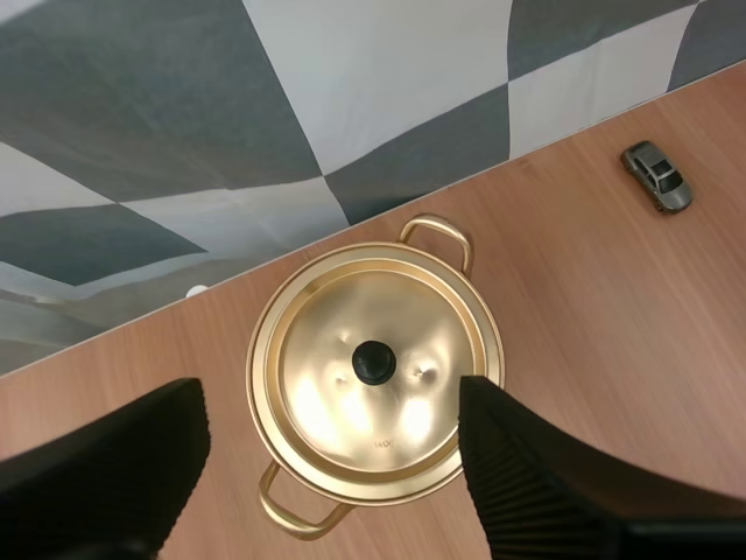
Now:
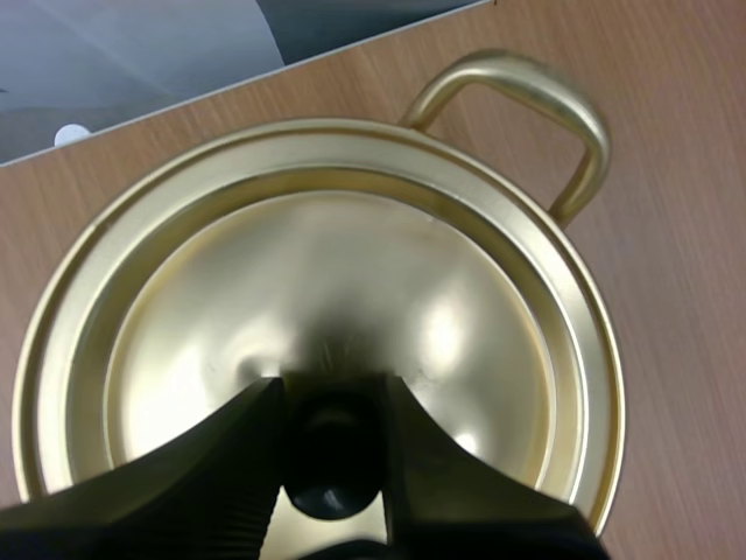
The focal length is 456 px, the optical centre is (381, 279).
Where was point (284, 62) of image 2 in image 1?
[350, 224]
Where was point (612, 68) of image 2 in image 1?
[512, 209]
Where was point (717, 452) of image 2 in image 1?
[618, 415]
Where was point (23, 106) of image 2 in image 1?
[227, 257]
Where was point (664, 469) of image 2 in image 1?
[586, 428]
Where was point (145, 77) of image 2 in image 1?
[285, 237]
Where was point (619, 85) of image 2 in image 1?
[518, 216]
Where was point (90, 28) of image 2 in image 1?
[269, 219]
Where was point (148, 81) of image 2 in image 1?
[286, 239]
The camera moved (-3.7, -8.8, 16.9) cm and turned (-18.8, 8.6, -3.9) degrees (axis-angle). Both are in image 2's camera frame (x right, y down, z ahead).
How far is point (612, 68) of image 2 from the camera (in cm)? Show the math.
In image 1: (512, 209)
Lens distortion: small
Corrected for the turn = (512, 209) rotated by (18.8, -8.6, 3.9) degrees = (460, 55)
Parallax in x = 460 - 612 = -152 px
Pixels from centre = 460 - 381 = 79 px
Depth = (focal length * move right - pixels from centre * move ahead) / parallax = (456 * (-3.7) - 79 * 16.9) / (-152) = (-1687.2 - 1335.1) / (-152) = -3022.3 / (-152) = 19.9 cm
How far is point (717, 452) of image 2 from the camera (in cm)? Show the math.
In image 1: (618, 415)
Lens distortion: small
Corrected for the turn = (618, 415) rotated by (18.8, -8.6, 3.9) degrees = (525, 270)
Parallax in x = 525 - 717 = -192 px
Pixels from centre = 525 - 381 = 144 px
Depth = (focal length * move right - pixels from centre * move ahead) / parallax = (456 * (-3.7) - 144 * 16.9) / (-192) = (-1687.2 - 2433.6) / (-192) = -4120.8 / (-192) = 21.5 cm
